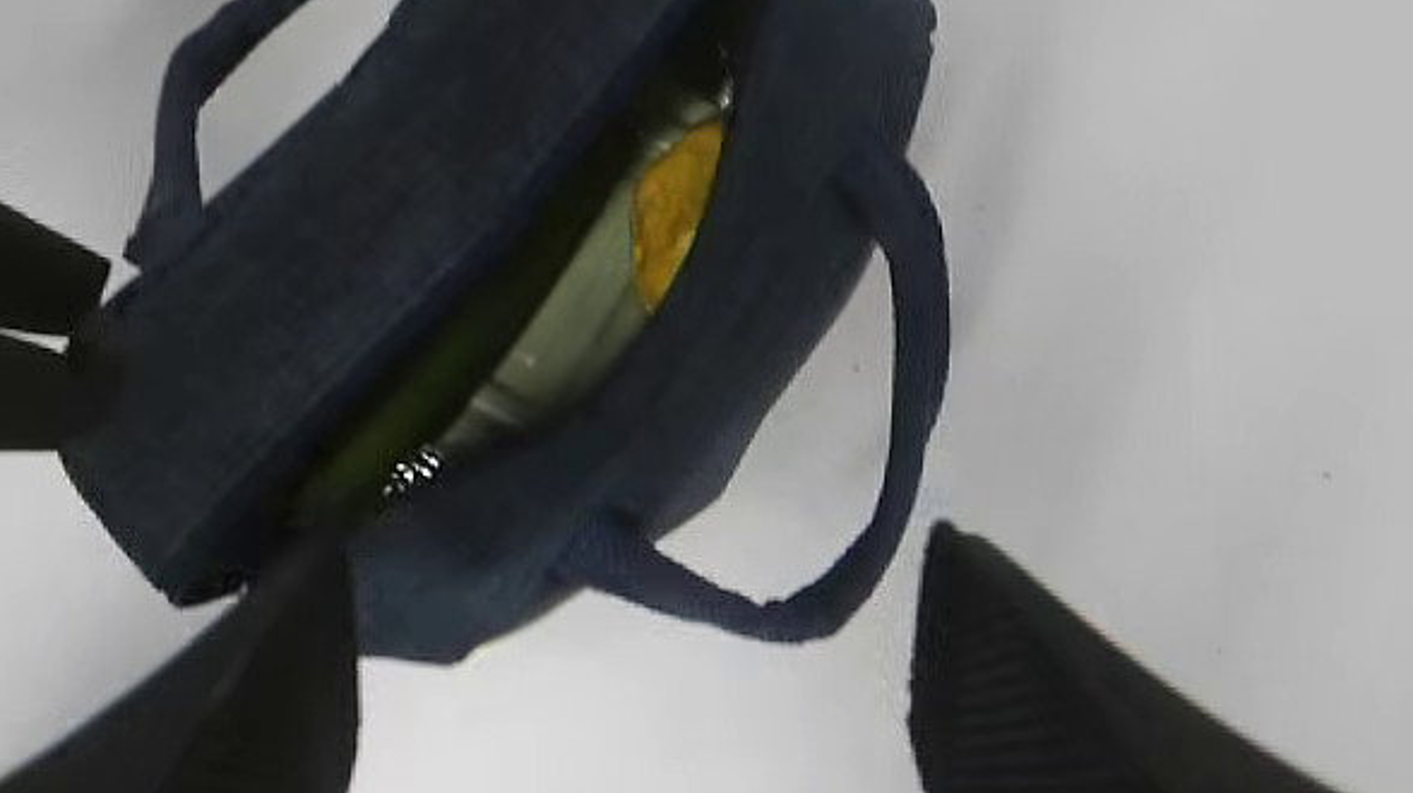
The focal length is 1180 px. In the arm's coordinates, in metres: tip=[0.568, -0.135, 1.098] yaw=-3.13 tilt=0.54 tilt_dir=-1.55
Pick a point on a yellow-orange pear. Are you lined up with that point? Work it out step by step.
Yellow-orange pear: at (674, 217)
Going straight down, the gripper lands at: (625, 535)
Gap right in the picture ≈ 0.009 m
Gap up in the picture ≈ 0.073 m
Picture right, in the arm's axes = (cos(yaw), sin(yaw)) = (cos(-3.13), sin(-3.13)) = (-1.000, -0.012)
Picture up, in the arm's axes = (-sin(yaw), cos(yaw)) = (0.012, -1.000)
Move = gap right · picture right + gap up · picture up = 0.009 · (-1.000, -0.012) + 0.073 · (0.012, -1.000) = (-0.008, -0.073) m
New position = tip + move = (0.568, -0.135) + (-0.008, -0.073) = (0.560, -0.208) m
Distance to move = √((-0.008)² + (-0.073)²) = 0.073 m
Lined up (within 0.02 m)? 0.073 ≥ 0.02, so no
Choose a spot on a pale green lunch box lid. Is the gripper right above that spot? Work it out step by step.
Pale green lunch box lid: at (561, 352)
Going straight down, the gripper lands at: (625, 535)
Gap right in the picture ≈ -0.015 m
Gap up in the picture ≈ 0.043 m
Picture right, in the arm's axes = (cos(yaw), sin(yaw)) = (cos(-3.13), sin(-3.13)) = (-1.000, -0.012)
Picture up, in the arm's axes = (-sin(yaw), cos(yaw)) = (0.012, -1.000)
Move = gap right · picture right + gap up · picture up = -0.015 · (-1.000, -0.012) + 0.043 · (0.012, -1.000) = (0.016, -0.043) m
New position = tip + move = (0.568, -0.135) + (0.016, -0.043) = (0.584, -0.178) m
Distance to move = √(0.016² + (-0.043)²) = 0.046 m
Lined up (within 0.02 m)? 0.046 ≥ 0.02, so no
